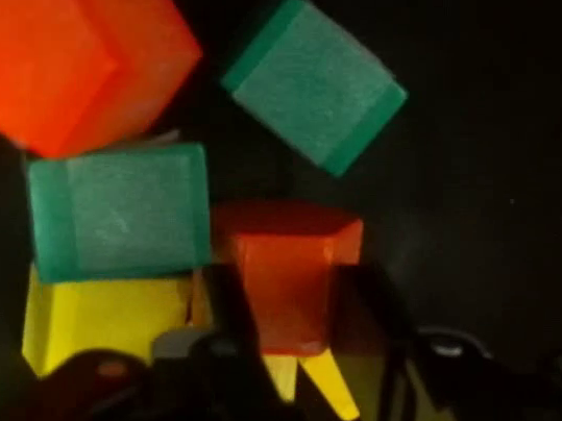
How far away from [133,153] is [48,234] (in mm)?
25

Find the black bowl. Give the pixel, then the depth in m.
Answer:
[536, 82], 0.182 m

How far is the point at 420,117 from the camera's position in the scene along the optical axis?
0.203 m

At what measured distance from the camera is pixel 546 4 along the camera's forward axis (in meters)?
0.168

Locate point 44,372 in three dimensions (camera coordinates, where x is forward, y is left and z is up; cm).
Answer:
(16.7, 5.4, -3.7)

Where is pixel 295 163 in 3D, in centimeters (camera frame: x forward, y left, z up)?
(20.6, -0.3, 1.2)

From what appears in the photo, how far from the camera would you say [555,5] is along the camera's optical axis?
0.167 meters

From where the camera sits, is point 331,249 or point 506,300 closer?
point 331,249

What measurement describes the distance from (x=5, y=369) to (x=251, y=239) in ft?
0.250

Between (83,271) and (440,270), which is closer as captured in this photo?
(83,271)

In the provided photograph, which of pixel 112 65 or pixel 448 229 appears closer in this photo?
pixel 112 65

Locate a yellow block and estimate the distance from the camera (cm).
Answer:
(106, 317), 16.5 cm

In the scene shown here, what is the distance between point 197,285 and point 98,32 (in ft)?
0.183

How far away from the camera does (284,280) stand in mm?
165

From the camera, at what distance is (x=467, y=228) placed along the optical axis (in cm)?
20.6

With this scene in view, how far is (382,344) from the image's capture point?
146 mm

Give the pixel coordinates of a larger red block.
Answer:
(55,30)

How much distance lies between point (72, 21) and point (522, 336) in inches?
5.16

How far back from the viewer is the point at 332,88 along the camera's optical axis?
0.181 metres

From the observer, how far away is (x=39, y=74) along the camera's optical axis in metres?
0.129
